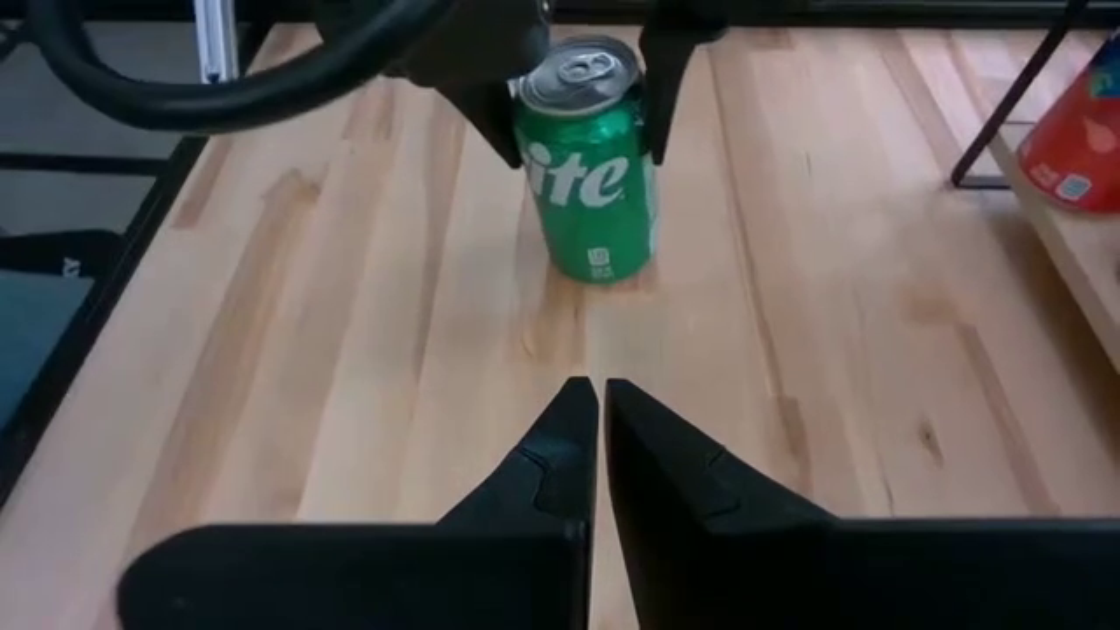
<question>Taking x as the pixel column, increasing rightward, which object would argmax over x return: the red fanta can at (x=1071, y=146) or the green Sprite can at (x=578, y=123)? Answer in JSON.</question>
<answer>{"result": "the red fanta can"}</answer>
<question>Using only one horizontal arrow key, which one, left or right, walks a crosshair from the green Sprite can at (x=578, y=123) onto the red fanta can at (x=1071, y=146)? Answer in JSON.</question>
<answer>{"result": "right"}</answer>
